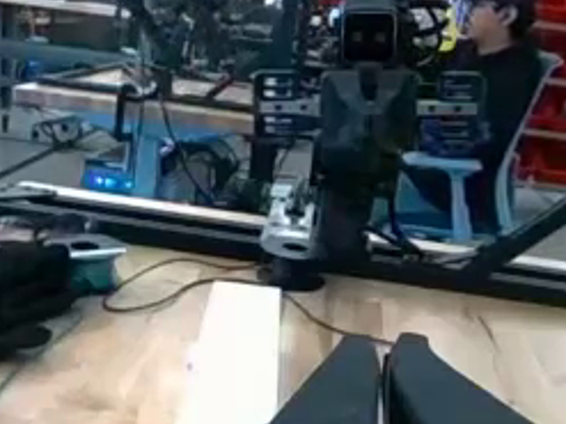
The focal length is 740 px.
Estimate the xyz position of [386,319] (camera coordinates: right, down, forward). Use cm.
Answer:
(9.0, 9.4, 63.8)

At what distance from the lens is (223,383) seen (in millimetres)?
502

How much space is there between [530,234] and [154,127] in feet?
4.311

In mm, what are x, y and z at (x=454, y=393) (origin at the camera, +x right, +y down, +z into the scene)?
(19, 20, 82)

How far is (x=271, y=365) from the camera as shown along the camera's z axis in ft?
1.754

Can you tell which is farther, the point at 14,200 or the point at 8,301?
the point at 14,200

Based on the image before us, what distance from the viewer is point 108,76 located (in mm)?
2079

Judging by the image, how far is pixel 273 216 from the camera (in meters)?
0.781

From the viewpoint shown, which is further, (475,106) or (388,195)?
(388,195)

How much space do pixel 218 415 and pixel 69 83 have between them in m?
1.705

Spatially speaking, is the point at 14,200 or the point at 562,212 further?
the point at 14,200

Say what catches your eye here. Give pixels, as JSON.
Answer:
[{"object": "seated person", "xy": [496, 37]}]

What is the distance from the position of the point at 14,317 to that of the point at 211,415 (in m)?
0.173

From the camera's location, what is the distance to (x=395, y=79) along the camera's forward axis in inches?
21.67

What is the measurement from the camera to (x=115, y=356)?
52.5 cm

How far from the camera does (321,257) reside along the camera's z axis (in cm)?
71.0

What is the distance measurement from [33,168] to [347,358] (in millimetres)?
3469

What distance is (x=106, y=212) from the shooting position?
30.81 inches
